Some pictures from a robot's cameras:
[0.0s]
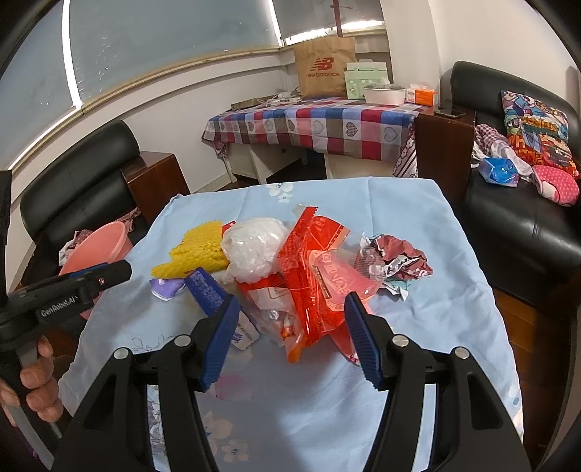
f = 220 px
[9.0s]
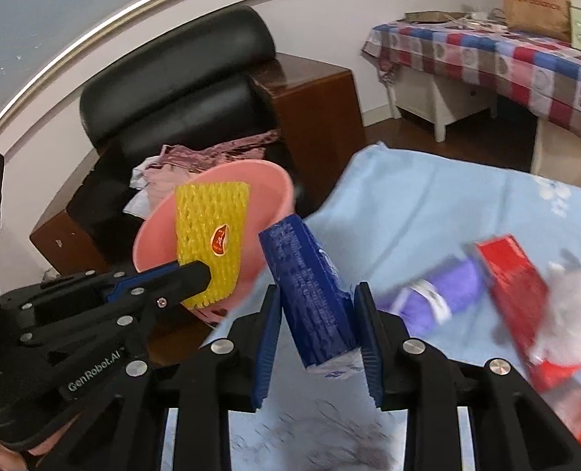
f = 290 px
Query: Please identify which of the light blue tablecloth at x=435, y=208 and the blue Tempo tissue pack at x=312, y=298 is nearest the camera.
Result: blue Tempo tissue pack
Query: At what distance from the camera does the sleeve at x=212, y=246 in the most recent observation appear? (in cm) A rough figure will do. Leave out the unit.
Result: 17
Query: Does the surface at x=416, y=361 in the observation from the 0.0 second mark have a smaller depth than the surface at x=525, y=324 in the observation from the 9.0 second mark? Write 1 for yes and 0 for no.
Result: 1
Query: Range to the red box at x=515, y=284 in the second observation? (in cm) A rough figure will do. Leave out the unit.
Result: 17
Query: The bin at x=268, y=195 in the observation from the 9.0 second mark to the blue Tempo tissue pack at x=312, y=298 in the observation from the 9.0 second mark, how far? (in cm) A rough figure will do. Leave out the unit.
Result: 33
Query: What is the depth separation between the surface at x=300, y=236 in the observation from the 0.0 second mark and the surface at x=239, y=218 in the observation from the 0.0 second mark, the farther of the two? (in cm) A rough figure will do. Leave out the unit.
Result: 19
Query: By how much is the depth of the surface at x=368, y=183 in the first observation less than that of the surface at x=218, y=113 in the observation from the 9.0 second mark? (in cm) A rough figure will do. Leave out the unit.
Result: 59
